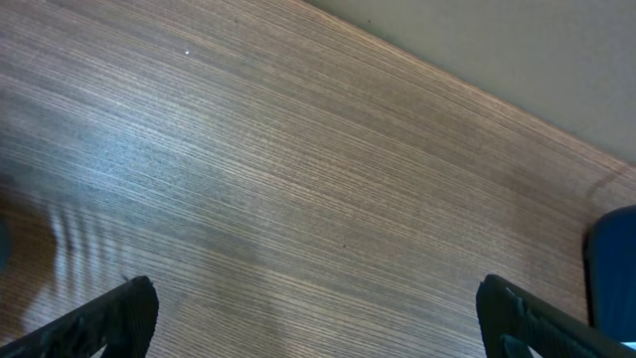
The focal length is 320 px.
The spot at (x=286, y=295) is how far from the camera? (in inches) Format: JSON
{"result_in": 9.0}
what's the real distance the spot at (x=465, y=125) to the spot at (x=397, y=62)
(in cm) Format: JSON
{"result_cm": 9.2}
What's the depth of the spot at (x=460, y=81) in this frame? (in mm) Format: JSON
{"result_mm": 330}
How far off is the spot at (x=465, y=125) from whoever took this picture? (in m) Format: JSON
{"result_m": 0.312}
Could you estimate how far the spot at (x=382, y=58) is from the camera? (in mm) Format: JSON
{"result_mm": 317}
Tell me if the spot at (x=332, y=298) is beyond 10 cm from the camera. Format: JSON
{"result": true}
